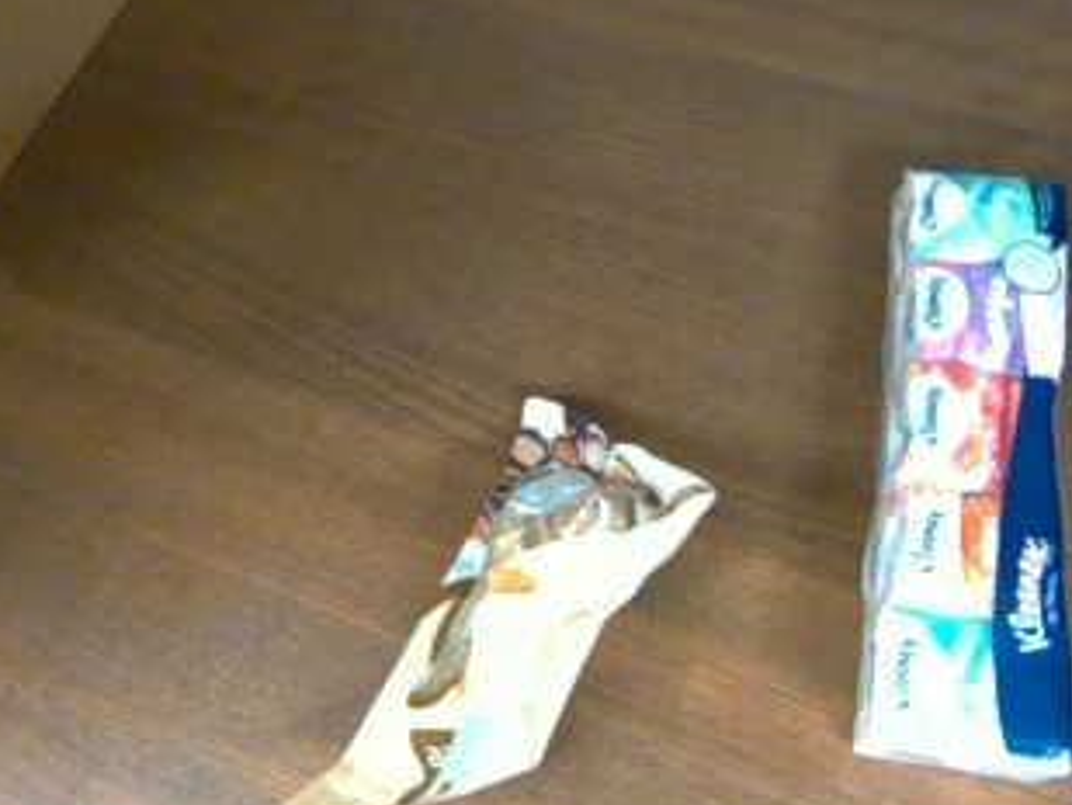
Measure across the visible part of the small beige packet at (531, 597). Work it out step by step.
Actual size: about 17.6 cm
Opposite edges: (407, 804), (623, 444)
Size in the image = sqrt((623 - 407)^2 + (804 - 444)^2) = 420 px
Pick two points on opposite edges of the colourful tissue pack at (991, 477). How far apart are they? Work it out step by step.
Actual size: about 6.8 cm
Opposite edges: (882, 477), (1056, 477)
Size in the image = 1056 - 882 = 174 px
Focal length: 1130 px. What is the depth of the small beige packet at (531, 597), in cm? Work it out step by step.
Depth = focal length * actual size / size in the image = 1130 * 17.6 / 420 = 47.4 cm
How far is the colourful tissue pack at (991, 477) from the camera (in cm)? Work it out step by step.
Depth = focal length * actual size / size in the image = 1130 * 6.8 / 174 = 44.2 cm
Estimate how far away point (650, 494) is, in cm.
47.5
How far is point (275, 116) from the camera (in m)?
0.683
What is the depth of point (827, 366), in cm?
55.8
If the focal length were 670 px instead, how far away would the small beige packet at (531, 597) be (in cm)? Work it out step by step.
Depth = focal length * actual size / size in the image = 670 * 17.6 / 420 = 28.1 cm
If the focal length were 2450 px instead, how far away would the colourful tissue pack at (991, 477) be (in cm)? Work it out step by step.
Depth = focal length * actual size / size in the image = 2450 * 6.8 / 174 = 95.7 cm
